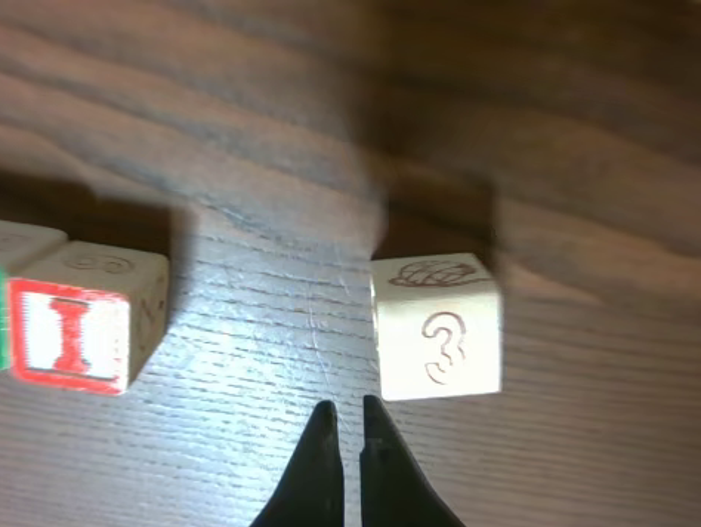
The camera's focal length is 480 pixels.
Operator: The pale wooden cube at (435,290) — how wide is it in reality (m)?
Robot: 0.030 metres
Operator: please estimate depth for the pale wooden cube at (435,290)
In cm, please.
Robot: 11.9 centimetres
